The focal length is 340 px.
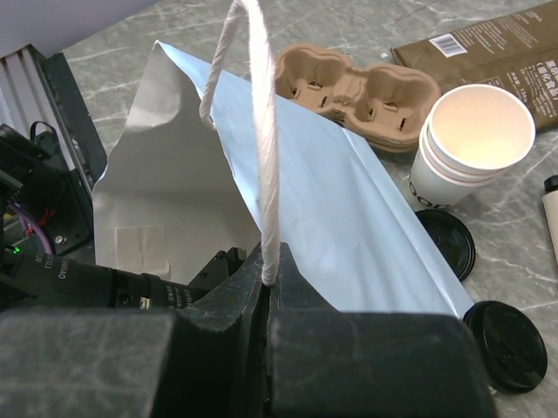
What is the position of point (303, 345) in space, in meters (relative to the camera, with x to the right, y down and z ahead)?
(0.002, 0.013, 0.032)

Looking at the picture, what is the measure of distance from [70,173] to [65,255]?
122 millimetres

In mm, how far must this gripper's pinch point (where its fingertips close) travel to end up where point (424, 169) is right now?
251

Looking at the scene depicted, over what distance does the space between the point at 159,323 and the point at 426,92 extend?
17.80 inches

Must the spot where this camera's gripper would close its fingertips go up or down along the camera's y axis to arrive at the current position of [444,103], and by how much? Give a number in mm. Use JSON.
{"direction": "up", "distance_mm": 114}

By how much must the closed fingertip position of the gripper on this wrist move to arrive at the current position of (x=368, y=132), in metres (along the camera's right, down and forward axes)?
(0.102, -0.105, 0.251)

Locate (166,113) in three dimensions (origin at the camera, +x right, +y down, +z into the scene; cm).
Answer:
(-6.9, -5.5, 20.0)

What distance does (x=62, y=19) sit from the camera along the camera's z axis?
1.916ft

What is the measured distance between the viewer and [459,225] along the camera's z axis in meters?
0.397

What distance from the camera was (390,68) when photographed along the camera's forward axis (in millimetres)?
428

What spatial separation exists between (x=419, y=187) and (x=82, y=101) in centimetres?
52.4

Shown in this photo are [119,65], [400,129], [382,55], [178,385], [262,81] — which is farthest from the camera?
[119,65]

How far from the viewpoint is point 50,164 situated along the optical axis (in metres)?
0.496

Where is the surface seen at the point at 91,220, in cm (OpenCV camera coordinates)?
(-26.5, 1.9, 46.4)

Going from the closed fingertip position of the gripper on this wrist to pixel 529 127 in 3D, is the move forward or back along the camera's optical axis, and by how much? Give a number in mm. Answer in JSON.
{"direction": "forward", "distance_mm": 145}

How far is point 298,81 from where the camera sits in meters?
0.479

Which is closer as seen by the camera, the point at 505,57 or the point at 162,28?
the point at 505,57

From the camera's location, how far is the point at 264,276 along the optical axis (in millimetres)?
102

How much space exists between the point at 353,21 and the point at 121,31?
0.395 m

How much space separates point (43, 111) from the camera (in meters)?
0.543

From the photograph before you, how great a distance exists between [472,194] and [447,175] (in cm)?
13.8

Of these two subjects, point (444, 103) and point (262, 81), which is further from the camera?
point (444, 103)

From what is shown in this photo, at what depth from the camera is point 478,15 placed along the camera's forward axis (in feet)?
1.715

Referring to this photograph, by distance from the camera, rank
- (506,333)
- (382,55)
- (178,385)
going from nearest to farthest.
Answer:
1. (178,385)
2. (506,333)
3. (382,55)

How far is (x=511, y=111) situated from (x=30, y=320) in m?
0.366

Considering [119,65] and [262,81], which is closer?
[262,81]

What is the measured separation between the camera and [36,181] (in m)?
0.429
